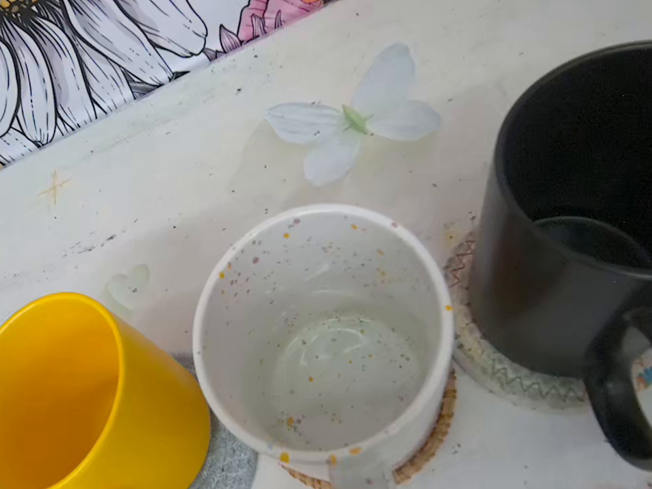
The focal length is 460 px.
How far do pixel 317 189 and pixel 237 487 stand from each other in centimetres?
18.2

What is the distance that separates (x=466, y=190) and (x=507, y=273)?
0.375 ft

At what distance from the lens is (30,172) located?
387 mm

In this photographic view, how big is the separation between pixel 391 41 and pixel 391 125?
0.07 metres

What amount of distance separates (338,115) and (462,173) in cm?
9.3

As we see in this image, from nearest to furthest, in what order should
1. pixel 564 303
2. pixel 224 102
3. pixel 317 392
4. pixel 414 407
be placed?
pixel 414 407 → pixel 564 303 → pixel 317 392 → pixel 224 102

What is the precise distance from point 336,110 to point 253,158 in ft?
0.21

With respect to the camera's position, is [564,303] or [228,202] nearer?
[564,303]

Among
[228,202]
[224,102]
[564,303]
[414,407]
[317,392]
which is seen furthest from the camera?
[224,102]

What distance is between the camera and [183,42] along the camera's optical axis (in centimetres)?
40.8

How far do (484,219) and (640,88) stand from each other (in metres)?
0.06

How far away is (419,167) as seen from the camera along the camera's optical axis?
31.0cm

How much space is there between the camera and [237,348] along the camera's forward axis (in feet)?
0.64

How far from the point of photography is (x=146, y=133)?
377 mm

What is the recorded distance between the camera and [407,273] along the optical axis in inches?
7.15

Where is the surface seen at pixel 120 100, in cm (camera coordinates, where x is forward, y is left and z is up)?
(42.5, 19.5, 12.6)

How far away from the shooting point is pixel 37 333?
0.19 meters

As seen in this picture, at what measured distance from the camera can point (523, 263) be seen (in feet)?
0.58

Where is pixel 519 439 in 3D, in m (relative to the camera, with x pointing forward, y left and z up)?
(0.225, -0.087, -0.085)

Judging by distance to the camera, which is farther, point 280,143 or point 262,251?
point 280,143

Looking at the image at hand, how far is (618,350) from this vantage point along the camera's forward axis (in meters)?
0.19

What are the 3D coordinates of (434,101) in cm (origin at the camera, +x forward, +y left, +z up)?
(33.2, -6.4, 8.2)

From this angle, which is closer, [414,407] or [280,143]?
[414,407]
